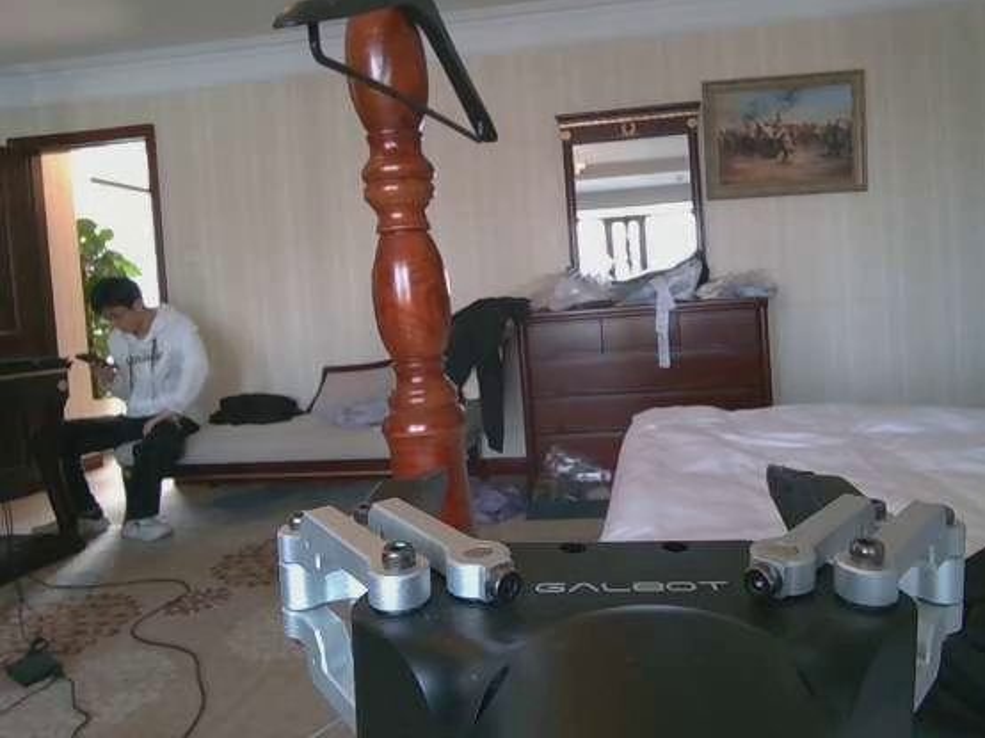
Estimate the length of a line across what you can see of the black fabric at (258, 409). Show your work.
True size ≈ 41.4 cm
Opposite edges: (219, 409), (297, 409)
Size in pixels = 297 − 219 = 78 px
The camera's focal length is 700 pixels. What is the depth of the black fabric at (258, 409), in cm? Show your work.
Distance from the camera = focal length × true size ÷ size in pixels = 700 × 41.4 ÷ 78 = 371.5 cm
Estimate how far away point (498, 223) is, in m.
3.829
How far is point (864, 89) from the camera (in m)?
3.569
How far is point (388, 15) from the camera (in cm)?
69.0
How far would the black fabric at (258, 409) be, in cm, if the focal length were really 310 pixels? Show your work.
Distance from the camera = focal length × true size ÷ size in pixels = 310 × 41.4 ÷ 78 = 164.5 cm
